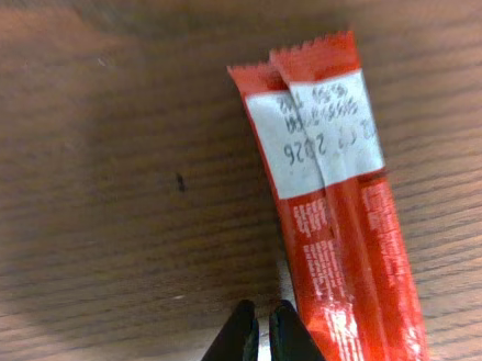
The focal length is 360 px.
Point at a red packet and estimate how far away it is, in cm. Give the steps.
Location: (310, 114)
Endpoints: (285, 237), (394, 208)
Size in pixels = √((394 - 285)² + (237 - 208)²) = 113 px
Real size ≈ 2.7 cm
Depth = focal length × real size / size in pixels = 360 × 2.7 / 113 = 8.6 cm
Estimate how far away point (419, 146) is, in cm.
9.4
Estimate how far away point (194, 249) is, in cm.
9.5
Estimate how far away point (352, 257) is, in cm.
8.8
